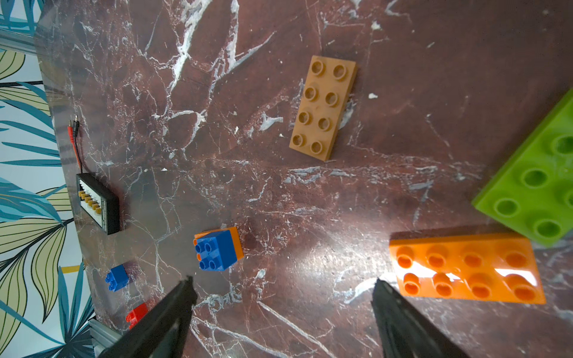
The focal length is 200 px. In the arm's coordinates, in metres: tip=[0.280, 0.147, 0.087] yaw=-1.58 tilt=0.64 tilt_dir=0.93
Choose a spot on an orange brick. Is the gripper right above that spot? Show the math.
Orange brick: at (484, 267)
Where the gripper would land: (333, 234)
Error right in the picture: about 0.086 m
Error up in the picture: about 0.002 m
Picture right, in the arm's axes = (cos(yaw), sin(yaw)) = (cos(-1.58), sin(-1.58)) = (-0.009, -1.000)
Picture up, in the arm's axes = (-sin(yaw), cos(yaw)) = (1.000, -0.009)
Move = error right * picture right + error up * picture up = 0.086 * (-0.009, -1.000) + 0.002 * (1.000, -0.009) = (0.001, -0.086) m
New position = tip + move = (0.280, 0.147) + (0.001, -0.086) = (0.281, 0.061) m
Length of the move = sqrt(0.001^2 + (-0.086)^2) = 0.086 m
Lined up (within 0.02 m)? 0.086 >= 0.02, so no
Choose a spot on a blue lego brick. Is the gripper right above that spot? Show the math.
Blue lego brick: at (215, 248)
Where the gripper would land: (333, 234)
Error right in the picture: about -0.106 m
Error up in the picture: about -0.026 m
Picture right, in the arm's axes = (cos(yaw), sin(yaw)) = (cos(-1.58), sin(-1.58)) = (-0.009, -1.000)
Picture up, in the arm's axes = (-sin(yaw), cos(yaw)) = (1.000, -0.009)
Move = error right * picture right + error up * picture up = -0.106 * (-0.009, -1.000) + (-0.026) * (1.000, -0.009) = (-0.025, 0.106) m
New position = tip + move = (0.280, 0.147) + (-0.025, 0.106) = (0.255, 0.253) m
Length of the move = sqrt((-0.025)^2 + 0.106^2) = 0.109 m
Lined up (within 0.02 m)? 0.109 >= 0.02, so no
